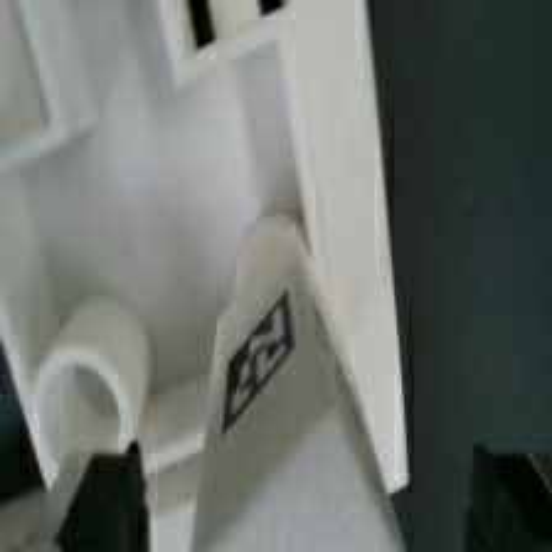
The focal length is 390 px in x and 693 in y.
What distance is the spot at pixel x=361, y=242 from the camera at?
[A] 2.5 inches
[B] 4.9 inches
[B] 4.9 inches

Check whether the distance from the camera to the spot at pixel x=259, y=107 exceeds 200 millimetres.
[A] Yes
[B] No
[B] No

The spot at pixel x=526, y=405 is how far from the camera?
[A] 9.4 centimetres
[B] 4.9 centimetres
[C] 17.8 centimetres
[C] 17.8 centimetres

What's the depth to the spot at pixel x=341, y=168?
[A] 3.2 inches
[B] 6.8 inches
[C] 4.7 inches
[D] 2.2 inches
[C] 4.7 inches

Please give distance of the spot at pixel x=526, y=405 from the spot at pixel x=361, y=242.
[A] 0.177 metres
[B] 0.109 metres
[B] 0.109 metres

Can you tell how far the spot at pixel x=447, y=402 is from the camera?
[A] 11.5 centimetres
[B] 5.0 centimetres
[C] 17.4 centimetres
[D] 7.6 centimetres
[C] 17.4 centimetres

